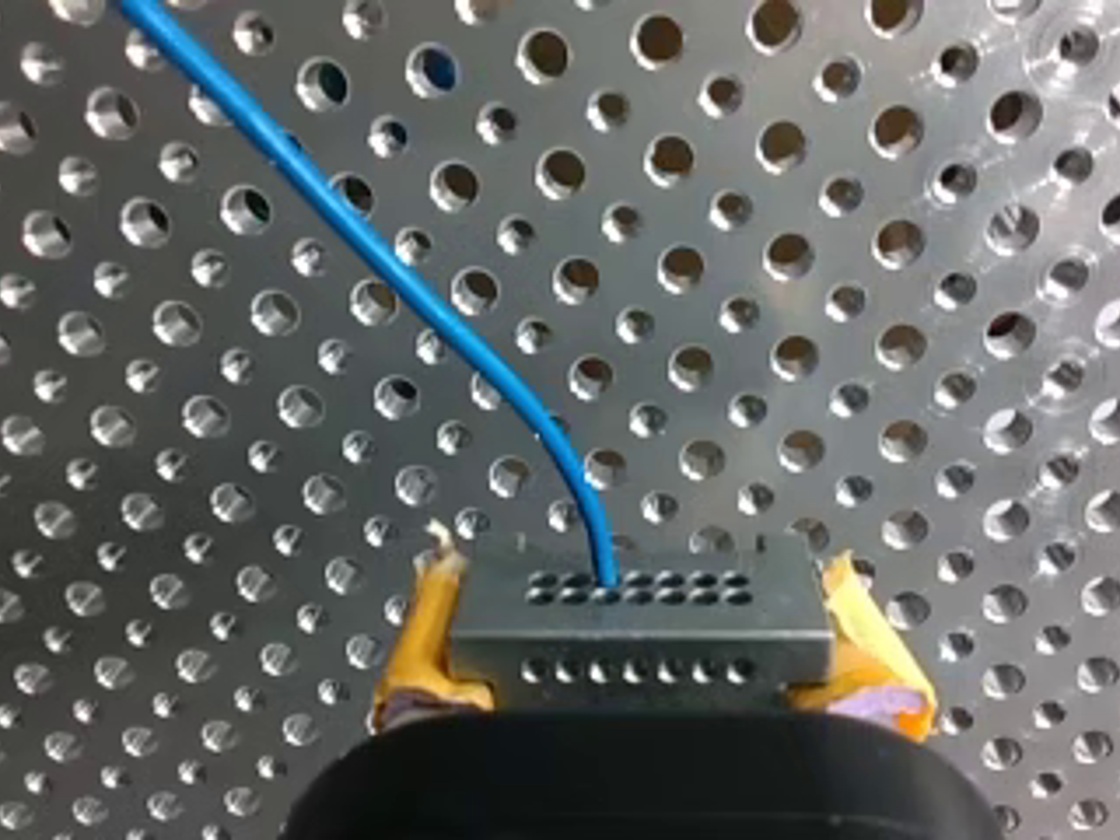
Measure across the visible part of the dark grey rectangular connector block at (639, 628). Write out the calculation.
Real span ≈ 4.0 cm
Endpoints: (453, 626), (827, 631)
Span in the image = √((827 − 453)² + (631 − 626)²) = 374 px
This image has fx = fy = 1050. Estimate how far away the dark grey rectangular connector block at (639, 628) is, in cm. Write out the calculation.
Depth = focal length × real span ÷ span in the image = 1050 × 4.0 ÷ 374 = 11.2 cm
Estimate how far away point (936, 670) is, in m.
0.234
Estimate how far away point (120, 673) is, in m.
0.248
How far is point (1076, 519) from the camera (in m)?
0.217
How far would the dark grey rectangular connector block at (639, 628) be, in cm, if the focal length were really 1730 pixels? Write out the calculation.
Depth = focal length × real span ÷ span in the image = 1730 × 4.0 ÷ 374 = 18.5 cm
